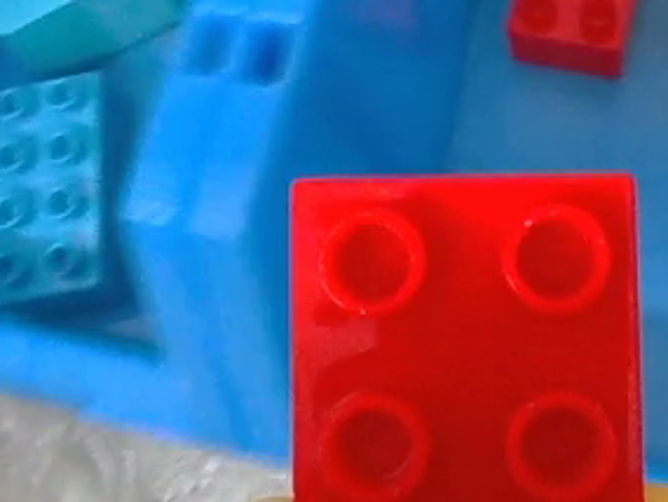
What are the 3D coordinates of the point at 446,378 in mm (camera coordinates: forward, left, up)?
(78, -10, -11)

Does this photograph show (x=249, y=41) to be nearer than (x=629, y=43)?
Yes

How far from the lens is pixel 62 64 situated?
285 mm

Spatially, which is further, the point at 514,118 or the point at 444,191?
the point at 514,118

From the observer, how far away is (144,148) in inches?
6.08

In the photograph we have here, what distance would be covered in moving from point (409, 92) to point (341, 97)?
4.2 centimetres

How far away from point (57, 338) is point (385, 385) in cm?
15.3

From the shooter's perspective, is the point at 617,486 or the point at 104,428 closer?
the point at 617,486

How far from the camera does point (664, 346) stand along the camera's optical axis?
8.92 inches

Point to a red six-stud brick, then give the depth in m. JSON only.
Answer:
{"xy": [467, 446], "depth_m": 0.078}

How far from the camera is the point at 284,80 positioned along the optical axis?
0.494 feet

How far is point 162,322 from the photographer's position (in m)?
0.171

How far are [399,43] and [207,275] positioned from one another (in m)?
0.073

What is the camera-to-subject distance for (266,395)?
17.7cm

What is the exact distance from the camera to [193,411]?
194 mm

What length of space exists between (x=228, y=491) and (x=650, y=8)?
0.177 metres

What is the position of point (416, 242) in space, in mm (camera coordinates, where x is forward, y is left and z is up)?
(78, -7, 1)

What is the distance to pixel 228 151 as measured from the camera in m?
0.150
